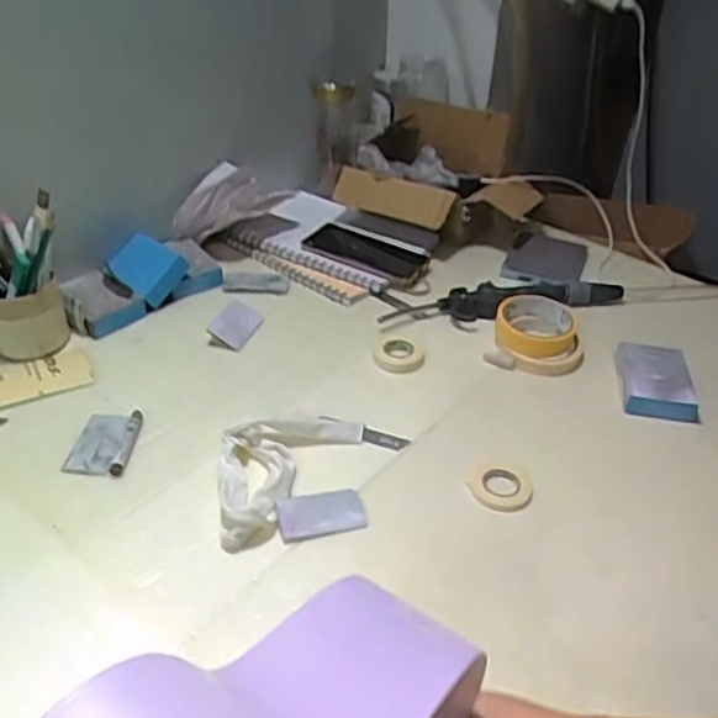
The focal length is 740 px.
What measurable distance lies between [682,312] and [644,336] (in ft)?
0.223

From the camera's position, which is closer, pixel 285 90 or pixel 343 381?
pixel 343 381

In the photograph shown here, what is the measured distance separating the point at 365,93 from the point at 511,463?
62.1 cm

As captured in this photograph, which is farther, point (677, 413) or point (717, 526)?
point (677, 413)

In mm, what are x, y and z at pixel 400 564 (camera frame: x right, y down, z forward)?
(33, 164, 586)

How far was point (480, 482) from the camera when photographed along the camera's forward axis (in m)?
0.665

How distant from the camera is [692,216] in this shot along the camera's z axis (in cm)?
98.6

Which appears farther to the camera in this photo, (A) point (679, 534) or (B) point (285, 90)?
(B) point (285, 90)

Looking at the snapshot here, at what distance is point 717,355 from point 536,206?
0.904ft

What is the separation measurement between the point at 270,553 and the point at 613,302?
0.502m

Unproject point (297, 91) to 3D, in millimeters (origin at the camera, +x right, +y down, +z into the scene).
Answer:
(-82, -360, 992)

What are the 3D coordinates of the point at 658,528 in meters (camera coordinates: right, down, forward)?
(0.259, 0.147, 0.636)

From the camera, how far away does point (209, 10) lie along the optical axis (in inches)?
37.59

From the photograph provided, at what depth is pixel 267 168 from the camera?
1.114 m

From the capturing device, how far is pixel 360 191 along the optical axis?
0.970 meters

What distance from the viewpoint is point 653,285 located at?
87.6cm

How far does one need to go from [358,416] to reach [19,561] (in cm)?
32.1

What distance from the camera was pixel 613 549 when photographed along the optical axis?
61.5cm

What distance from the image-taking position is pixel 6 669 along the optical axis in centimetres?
51.0

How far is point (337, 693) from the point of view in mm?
270

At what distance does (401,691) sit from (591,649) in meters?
0.311

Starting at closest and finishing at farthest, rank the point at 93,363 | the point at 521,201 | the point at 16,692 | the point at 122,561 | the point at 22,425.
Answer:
the point at 16,692, the point at 122,561, the point at 22,425, the point at 93,363, the point at 521,201

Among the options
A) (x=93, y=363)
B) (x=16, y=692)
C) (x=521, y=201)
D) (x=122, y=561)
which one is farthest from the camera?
(x=521, y=201)
